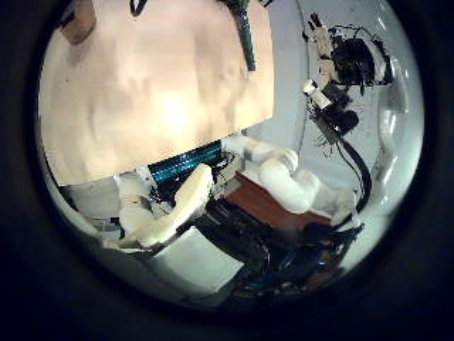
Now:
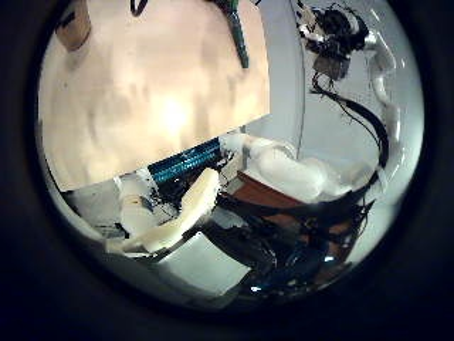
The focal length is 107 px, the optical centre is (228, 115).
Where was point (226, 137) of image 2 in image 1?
[227, 139]
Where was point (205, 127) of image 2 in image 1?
[205, 128]
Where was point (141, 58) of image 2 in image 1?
[144, 57]
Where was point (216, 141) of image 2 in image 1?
[217, 143]
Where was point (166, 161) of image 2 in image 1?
[167, 161]
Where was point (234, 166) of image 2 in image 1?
[233, 167]
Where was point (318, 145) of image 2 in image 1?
[318, 151]
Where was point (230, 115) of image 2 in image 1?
[232, 118]
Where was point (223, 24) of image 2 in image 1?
[231, 25]
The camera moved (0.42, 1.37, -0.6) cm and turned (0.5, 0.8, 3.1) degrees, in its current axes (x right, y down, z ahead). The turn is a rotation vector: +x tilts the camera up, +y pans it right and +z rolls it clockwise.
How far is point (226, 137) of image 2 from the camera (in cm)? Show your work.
Same point in image 1: (227, 139)
Lens distortion: small
Without the rotation = (227, 139) rotated by (-0.5, -0.8, -3.1) degrees = (227, 140)
Shift in y = 140 - 137 = 3 px, too small to triangulate
Depth by eye ~ 51.1 cm
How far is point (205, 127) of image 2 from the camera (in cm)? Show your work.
Same point in image 1: (205, 128)
Lens distortion: small
Without the rotation = (205, 128) rotated by (-0.5, -0.8, -3.1) degrees = (204, 130)
Shift in y = 130 - 127 = 3 px, too small to triangulate
Depth by eye ~ 38.7 cm
